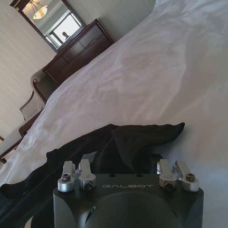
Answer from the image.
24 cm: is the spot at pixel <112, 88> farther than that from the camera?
yes
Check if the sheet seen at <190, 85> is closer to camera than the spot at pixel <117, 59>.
yes
